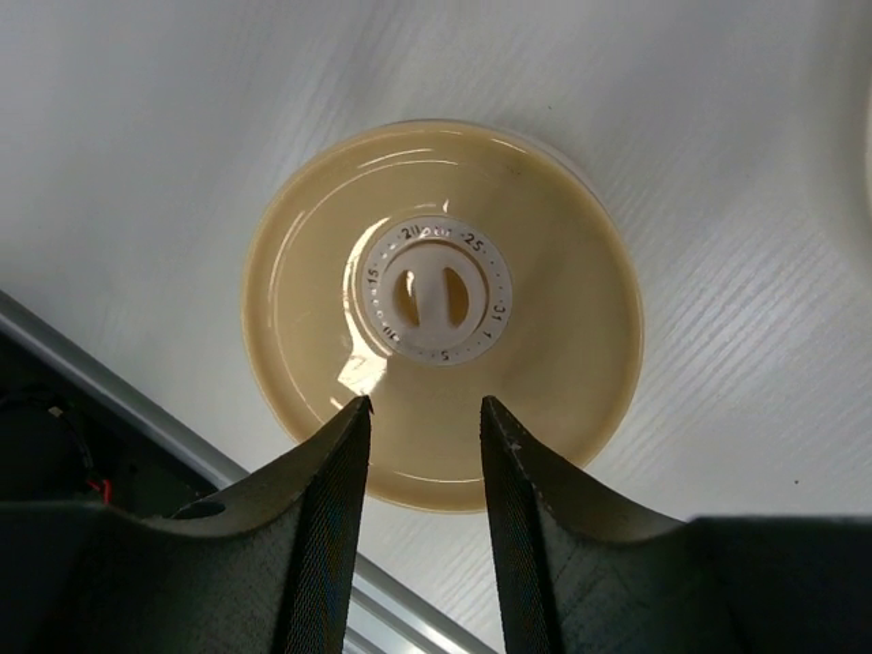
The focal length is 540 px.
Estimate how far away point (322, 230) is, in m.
0.148
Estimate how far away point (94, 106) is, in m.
0.236
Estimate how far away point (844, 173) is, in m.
0.170
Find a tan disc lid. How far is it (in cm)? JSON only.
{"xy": [438, 269], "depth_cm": 14.3}
